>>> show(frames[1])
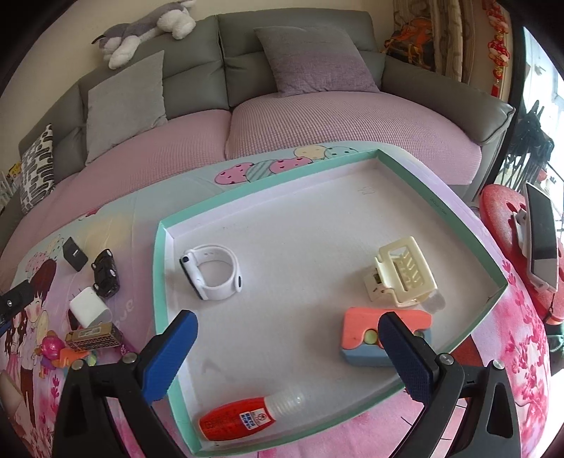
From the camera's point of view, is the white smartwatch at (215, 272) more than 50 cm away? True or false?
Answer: false
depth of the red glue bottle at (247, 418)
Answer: 10.8 cm
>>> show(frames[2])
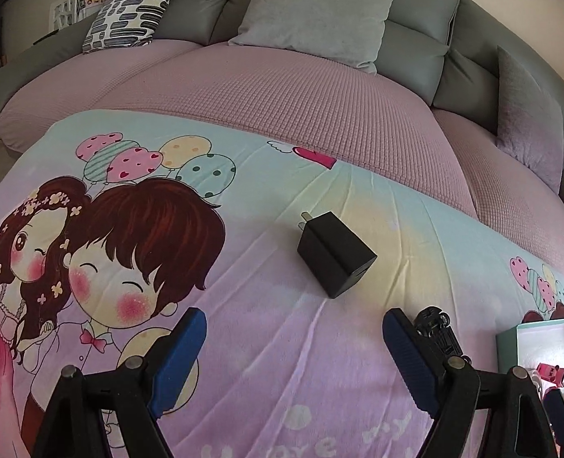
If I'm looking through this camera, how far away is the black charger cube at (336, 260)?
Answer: 16.4 cm
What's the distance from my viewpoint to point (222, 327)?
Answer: 15.9 cm
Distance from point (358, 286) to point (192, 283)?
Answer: 12.9 cm
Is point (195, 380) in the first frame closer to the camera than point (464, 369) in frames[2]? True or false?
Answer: false
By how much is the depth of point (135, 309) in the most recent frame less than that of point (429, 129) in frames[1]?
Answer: 27.8 cm
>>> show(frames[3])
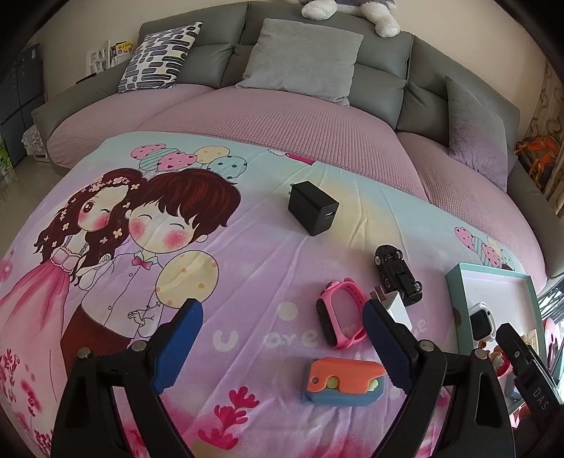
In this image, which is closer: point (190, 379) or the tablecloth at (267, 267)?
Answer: point (190, 379)
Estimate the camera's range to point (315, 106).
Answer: 55.1 cm
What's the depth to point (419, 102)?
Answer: 62.8 cm
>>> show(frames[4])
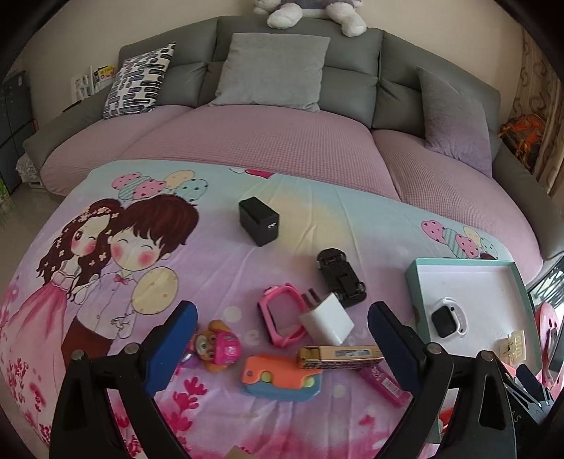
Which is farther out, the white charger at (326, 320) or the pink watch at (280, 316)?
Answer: the pink watch
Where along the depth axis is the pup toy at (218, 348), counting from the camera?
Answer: 15.8 cm
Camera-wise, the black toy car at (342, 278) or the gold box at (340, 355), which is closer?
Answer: the gold box
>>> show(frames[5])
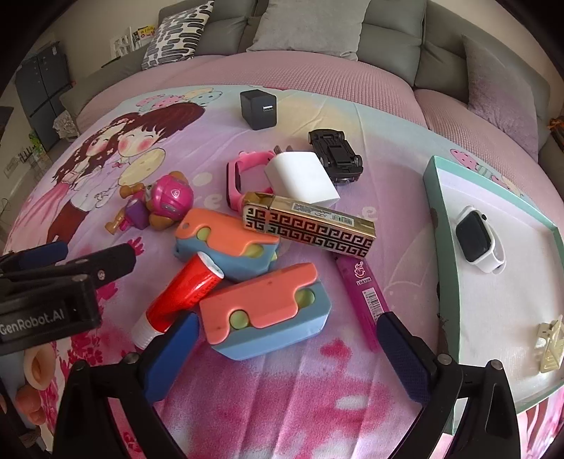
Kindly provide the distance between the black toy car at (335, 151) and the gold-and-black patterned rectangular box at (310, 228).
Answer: 8.7 cm
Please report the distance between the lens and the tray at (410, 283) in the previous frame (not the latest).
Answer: 23.4 cm
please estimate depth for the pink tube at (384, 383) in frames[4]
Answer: 16.2 cm
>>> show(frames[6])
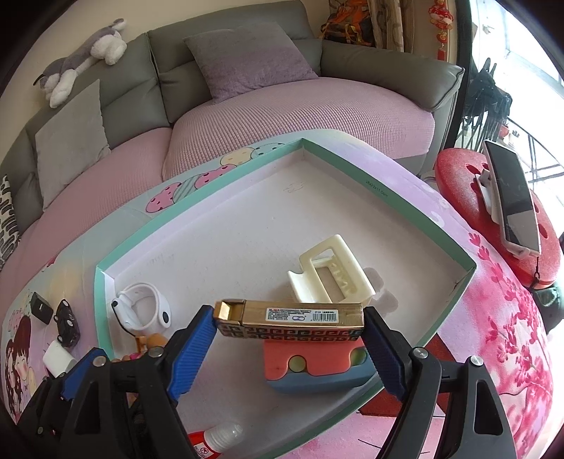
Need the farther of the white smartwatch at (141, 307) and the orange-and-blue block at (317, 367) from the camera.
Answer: the white smartwatch
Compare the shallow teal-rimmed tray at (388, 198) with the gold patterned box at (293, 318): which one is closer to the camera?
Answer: the gold patterned box
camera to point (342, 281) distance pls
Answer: 13.5 cm
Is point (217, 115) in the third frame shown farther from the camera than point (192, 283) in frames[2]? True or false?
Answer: true
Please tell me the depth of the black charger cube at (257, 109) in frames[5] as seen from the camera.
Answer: 20.5 cm
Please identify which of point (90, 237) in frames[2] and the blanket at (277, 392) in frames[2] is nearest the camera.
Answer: the blanket at (277, 392) in frames[2]
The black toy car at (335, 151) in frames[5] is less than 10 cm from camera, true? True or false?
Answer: false
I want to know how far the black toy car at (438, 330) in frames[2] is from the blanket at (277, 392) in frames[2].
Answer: 13.0 cm
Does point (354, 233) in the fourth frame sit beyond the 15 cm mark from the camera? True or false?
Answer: true
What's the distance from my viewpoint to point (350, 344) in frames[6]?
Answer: 11.7 cm
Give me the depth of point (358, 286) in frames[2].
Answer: 19.4 cm
